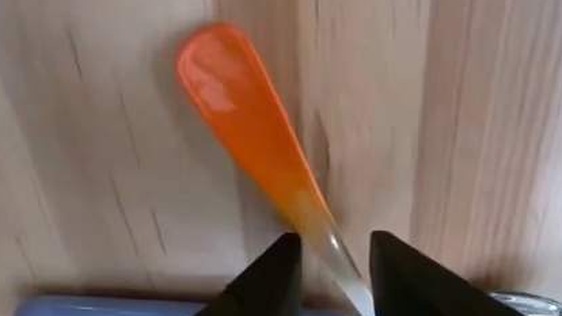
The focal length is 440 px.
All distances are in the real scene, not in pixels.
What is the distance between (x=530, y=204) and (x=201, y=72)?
3.80 inches

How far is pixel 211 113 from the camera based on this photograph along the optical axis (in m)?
0.091

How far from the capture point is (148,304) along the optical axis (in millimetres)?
115

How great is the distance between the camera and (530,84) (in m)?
0.104

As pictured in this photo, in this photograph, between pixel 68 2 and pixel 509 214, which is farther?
pixel 509 214

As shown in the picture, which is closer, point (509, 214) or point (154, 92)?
point (154, 92)

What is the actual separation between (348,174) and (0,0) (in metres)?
0.081

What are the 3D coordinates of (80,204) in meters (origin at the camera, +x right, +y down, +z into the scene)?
(-0.047, 0.011, 0.105)

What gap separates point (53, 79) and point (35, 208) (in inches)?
1.31

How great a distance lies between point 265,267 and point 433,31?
62 mm

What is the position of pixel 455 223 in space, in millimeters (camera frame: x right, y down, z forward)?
(49, 18, 121)

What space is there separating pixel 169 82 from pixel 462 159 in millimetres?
74

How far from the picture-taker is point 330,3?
0.091 meters

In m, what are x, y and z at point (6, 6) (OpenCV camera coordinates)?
(-0.052, -0.029, 0.086)

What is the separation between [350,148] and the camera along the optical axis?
0.107 metres

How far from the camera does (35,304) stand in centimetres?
11.2

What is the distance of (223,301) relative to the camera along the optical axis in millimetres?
68

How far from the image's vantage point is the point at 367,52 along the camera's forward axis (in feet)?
0.317

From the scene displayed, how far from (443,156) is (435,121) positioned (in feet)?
0.035

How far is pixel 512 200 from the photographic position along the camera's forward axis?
0.393ft
